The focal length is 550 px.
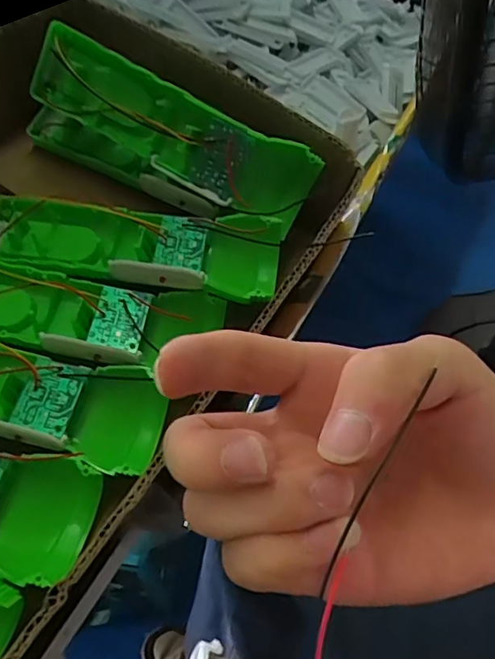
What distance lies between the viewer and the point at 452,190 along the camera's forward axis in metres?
0.963

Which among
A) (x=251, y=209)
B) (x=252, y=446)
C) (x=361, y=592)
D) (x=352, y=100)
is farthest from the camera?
(x=352, y=100)

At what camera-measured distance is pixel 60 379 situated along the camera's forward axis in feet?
0.842

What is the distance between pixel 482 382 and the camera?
0.165 metres

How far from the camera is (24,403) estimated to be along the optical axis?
250mm

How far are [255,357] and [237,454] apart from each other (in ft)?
0.134

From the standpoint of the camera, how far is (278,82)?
0.423 meters

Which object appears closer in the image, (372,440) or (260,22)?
(372,440)

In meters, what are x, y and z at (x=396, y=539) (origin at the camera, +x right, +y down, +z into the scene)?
(0.046, 0.065, 0.170)

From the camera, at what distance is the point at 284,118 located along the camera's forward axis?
1.007 ft

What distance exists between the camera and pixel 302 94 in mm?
415

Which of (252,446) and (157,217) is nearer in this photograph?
(252,446)

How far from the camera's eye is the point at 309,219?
34.4 cm

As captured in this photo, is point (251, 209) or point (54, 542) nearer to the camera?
point (54, 542)

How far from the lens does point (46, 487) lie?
25.4 cm

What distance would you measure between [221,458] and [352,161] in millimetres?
214

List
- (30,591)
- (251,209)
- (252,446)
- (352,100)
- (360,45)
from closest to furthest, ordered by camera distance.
(252,446)
(30,591)
(251,209)
(352,100)
(360,45)

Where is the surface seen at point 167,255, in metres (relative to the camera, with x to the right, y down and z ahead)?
(-0.042, -0.039, 0.286)

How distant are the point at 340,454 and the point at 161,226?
187mm

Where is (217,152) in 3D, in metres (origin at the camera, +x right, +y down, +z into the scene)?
(-0.016, -0.095, 0.295)

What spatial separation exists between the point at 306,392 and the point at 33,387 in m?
0.138

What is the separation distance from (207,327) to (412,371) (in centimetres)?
15.8

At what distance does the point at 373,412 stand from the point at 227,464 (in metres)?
0.041
